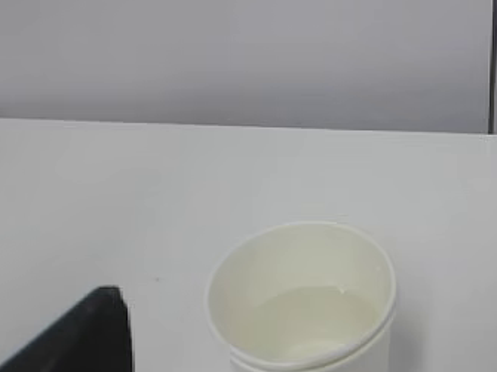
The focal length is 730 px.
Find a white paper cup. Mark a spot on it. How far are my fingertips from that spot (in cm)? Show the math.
Where the fingertips would meet: pixel (321, 327), depth ~ 12.1 cm
White paper cup: pixel (300, 301), depth ~ 31.0 cm
Forward = object depth - fingertip depth = 31.0 - 12.1 = 18.9 cm
Right of the fingertips ~ -1.1 cm
Down from the fingertips ~ 2.9 cm
Total distance = sqrt(forward**2 + right**2 + down**2) = sqrt(18.9**2 + (-1.1)**2 + 2.9**2) = 19.2 cm
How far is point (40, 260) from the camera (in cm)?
44.0
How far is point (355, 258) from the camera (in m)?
0.294
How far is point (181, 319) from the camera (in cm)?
38.7
